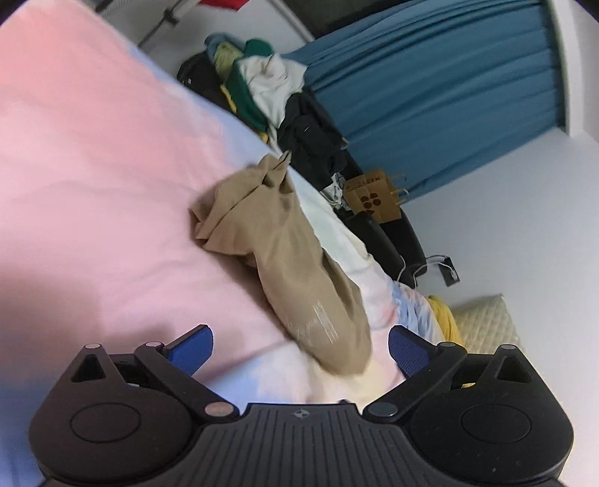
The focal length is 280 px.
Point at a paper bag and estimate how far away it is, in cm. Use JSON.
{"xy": [371, 191], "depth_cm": 159.2}
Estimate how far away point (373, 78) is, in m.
1.228
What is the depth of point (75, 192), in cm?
16.2
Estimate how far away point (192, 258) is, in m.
0.255
